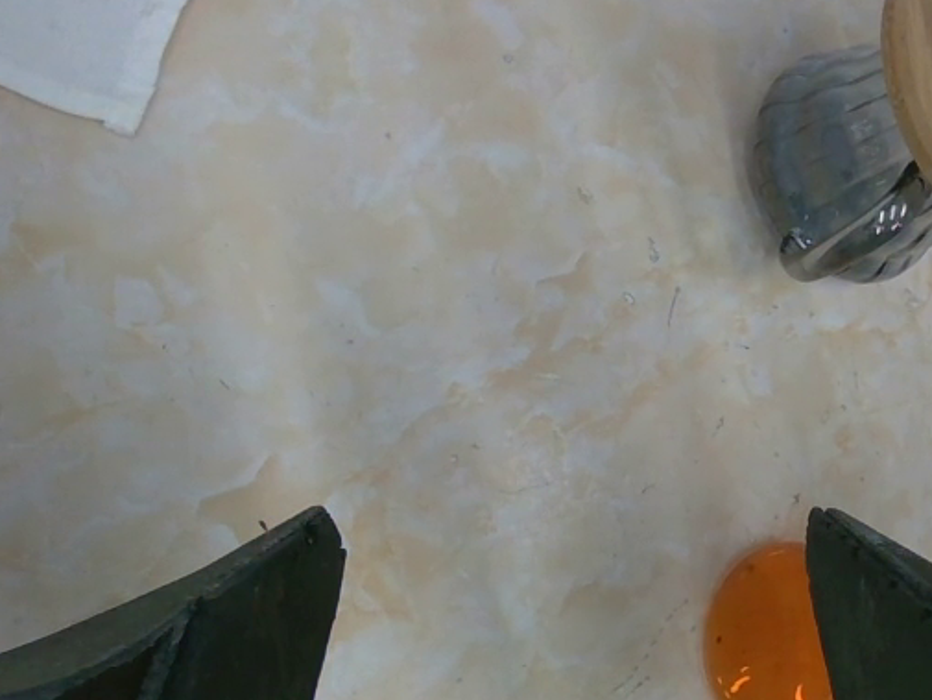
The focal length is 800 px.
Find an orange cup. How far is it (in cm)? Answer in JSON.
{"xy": [770, 649], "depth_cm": 32.5}
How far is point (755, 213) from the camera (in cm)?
37.2
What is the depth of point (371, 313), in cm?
29.3
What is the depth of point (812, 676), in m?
0.31
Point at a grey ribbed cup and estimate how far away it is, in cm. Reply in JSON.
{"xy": [844, 170], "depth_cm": 32.2}
